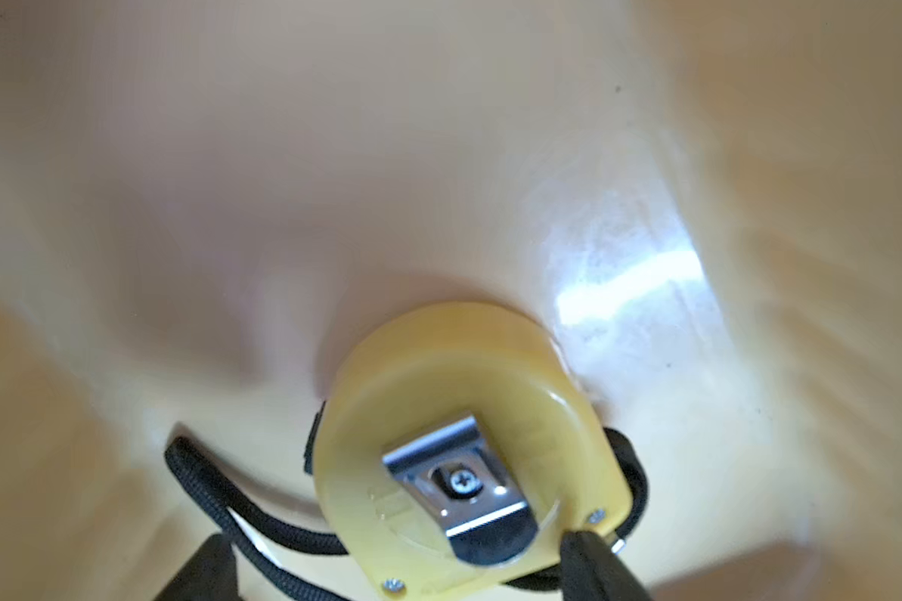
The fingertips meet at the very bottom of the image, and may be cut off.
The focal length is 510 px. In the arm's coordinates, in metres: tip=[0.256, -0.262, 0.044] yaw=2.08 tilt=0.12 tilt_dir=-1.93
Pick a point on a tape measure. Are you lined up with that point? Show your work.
Tape measure: pixel (462, 453)
Going straight down, the gripper lands at: (394, 530)
Gap right in the image ≈ 0.013 m
Gap up in the image ≈ 0.020 m
Image right, in the arm's axes = (cos(yaw), sin(yaw)) = (cos(2.08), sin(2.08)) = (-0.487, 0.873)
Image up, in the arm's axes = (-sin(yaw), cos(yaw)) = (-0.873, -0.487)
Move = gap right × image right + gap up × image up = 0.013 × (-0.487, 0.873) + 0.020 × (-0.873, -0.487) = (-0.024, 0.002) m
New position = tip + move = (0.256, -0.262) + (-0.024, 0.002) = (0.232, -0.260) m
Length of the move = √((-0.024)² + 0.002²) = 0.024 m
Lined up (within 0.02 m)? 0.024 ≥ 0.02, so no
